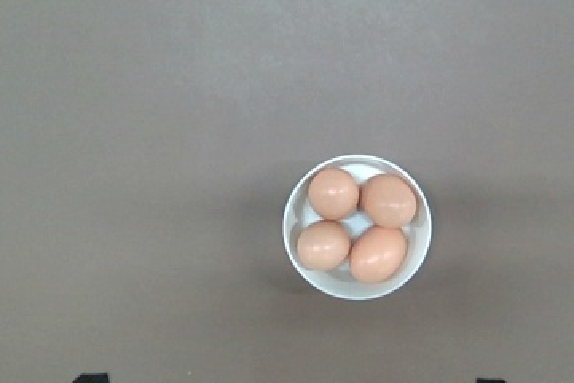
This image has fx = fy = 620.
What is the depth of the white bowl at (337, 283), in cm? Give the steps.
Actual span ≈ 12.0 cm
Opposite edges: (284, 227), (431, 227)
Span in pixels = 431 - 284 = 147 px
Depth = focal length · actual span / span in pixels = 620 · 12.0 / 147 = 50.6 cm
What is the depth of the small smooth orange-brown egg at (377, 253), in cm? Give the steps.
Actual span ≈ 4.4 cm
Opposite edges: (349, 253), (404, 253)
Span in pixels = 404 - 349 = 55 px
Depth = focal length · actual span / span in pixels = 620 · 4.4 / 55 = 49.6 cm
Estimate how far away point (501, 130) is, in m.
0.532
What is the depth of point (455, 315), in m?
0.552
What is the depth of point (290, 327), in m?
0.555
